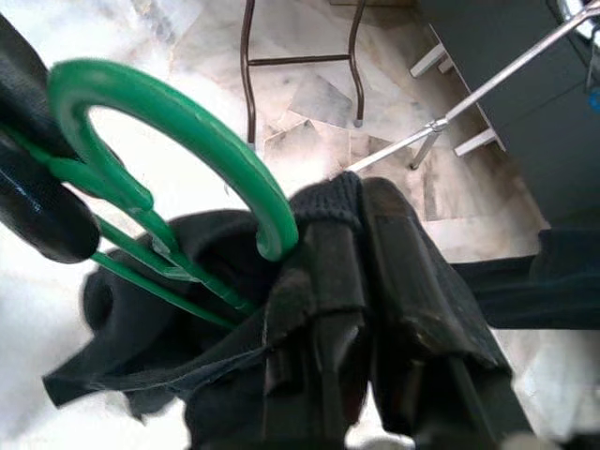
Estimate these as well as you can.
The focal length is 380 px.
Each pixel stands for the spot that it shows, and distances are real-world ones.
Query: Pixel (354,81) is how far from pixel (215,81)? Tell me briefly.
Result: Somewhere around 43.8 cm.
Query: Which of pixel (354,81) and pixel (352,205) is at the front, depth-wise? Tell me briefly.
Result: Going with pixel (352,205).
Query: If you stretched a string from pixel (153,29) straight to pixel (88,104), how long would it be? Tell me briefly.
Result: It comes to 111.1 cm.
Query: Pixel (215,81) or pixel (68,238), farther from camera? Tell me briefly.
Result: Pixel (215,81) is more distant.
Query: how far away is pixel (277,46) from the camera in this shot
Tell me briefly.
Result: It's 117.3 cm away.
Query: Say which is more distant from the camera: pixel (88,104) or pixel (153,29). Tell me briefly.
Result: Pixel (153,29) is more distant.
